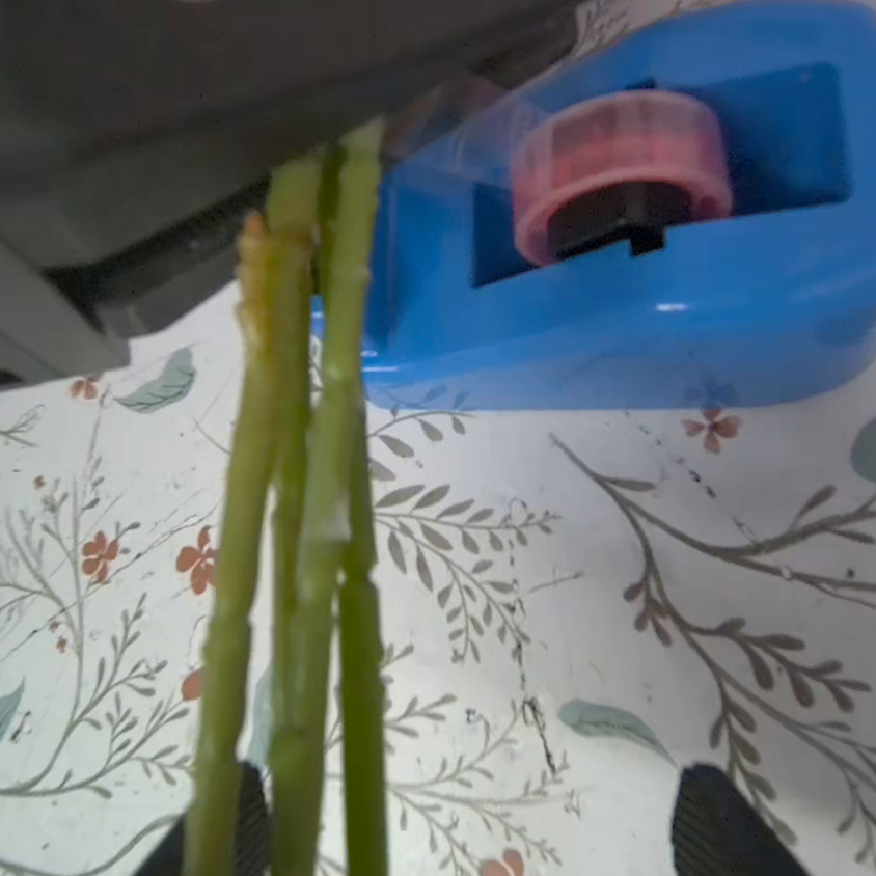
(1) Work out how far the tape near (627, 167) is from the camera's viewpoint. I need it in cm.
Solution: roughly 10.6 cm
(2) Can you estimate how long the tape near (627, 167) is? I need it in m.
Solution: roughly 0.034 m
